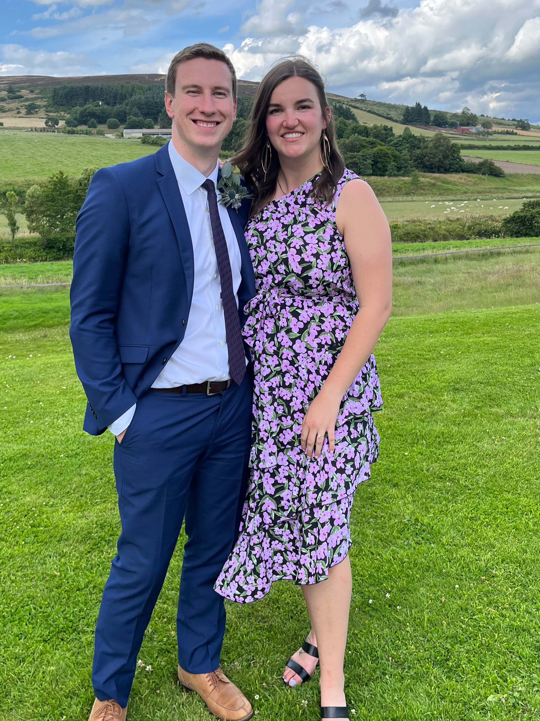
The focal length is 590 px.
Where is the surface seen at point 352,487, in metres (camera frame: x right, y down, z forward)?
(0.41, 0.63, 3.02)

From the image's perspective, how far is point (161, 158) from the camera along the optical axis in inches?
105

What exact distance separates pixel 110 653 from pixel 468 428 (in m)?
4.74

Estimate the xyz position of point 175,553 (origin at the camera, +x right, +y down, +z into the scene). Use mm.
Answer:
(-745, 1518, 4811)

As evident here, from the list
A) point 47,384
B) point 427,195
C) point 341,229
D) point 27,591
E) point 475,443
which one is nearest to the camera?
point 341,229

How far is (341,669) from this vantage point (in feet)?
10.1

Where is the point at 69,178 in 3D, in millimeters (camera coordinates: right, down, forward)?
(-18528, -16804, 53435)

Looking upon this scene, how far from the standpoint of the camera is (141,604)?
2849mm

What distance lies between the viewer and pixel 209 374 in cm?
274

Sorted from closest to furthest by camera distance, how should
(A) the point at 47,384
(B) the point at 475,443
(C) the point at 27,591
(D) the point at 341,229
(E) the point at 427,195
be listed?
(D) the point at 341,229 < (C) the point at 27,591 < (B) the point at 475,443 < (A) the point at 47,384 < (E) the point at 427,195

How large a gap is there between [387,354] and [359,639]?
6494mm

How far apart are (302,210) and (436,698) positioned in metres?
2.60

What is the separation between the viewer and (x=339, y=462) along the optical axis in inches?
115

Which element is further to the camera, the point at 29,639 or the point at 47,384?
the point at 47,384

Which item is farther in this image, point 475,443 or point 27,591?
point 475,443

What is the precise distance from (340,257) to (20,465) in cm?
471

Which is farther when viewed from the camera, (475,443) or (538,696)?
(475,443)

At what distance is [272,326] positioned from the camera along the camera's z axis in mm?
2871

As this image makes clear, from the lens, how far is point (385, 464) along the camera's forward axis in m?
5.90

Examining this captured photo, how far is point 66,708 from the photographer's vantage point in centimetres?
323

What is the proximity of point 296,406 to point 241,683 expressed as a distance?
1.69 meters

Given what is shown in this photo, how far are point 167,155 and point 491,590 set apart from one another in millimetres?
3396

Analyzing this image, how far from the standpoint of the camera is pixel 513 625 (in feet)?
12.1
